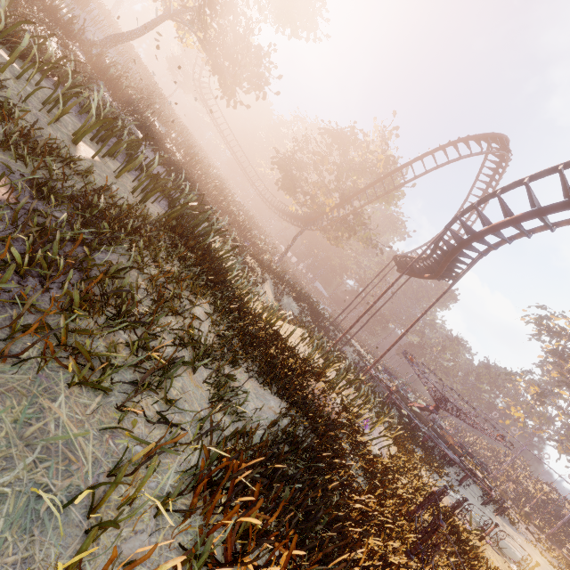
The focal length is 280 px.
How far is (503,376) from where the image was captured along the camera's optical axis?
63250 mm

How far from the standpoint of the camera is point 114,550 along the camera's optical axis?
1133 millimetres

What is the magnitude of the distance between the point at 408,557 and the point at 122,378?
7665mm

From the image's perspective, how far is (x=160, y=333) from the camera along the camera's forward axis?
3.32m

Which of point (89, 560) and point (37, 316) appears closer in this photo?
point (89, 560)

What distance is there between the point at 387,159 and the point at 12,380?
34670mm

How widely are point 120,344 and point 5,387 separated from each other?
43.6 inches

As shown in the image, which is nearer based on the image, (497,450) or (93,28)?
(93,28)

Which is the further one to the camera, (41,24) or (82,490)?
(41,24)

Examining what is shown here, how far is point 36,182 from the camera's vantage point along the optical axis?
344 cm

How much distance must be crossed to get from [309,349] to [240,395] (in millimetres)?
8151

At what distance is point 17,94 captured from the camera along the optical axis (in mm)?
5168

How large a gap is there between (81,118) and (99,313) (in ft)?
25.9

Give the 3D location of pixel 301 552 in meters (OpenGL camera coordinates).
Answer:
(0.14, -2.20, -2.35)

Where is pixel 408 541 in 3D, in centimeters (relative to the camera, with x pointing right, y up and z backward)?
(302, -628, -697)

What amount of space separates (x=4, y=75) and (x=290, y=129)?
6894 centimetres

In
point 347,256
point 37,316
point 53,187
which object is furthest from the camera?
point 347,256

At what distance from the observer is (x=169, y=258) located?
5.75 meters

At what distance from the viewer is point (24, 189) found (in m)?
3.33

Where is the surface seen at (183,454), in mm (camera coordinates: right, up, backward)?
(-870, -1460, -2453)

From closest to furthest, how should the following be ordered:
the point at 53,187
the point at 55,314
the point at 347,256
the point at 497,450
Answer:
the point at 55,314, the point at 53,187, the point at 497,450, the point at 347,256

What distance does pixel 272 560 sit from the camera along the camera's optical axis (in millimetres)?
2223

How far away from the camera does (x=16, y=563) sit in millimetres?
1143
